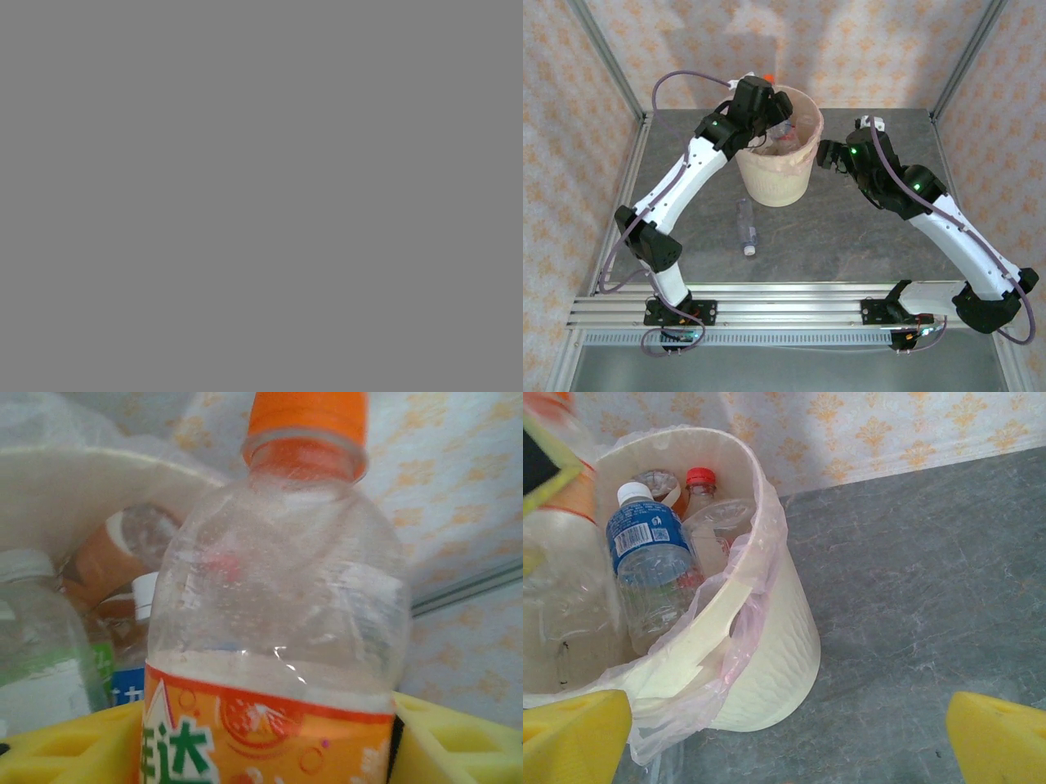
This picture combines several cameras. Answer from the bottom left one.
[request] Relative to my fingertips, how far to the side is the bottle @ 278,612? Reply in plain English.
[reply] Roughly 3 mm right for the bottle @ 278,612.
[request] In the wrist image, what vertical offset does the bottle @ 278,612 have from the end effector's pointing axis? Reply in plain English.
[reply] Target offset 37 mm up.
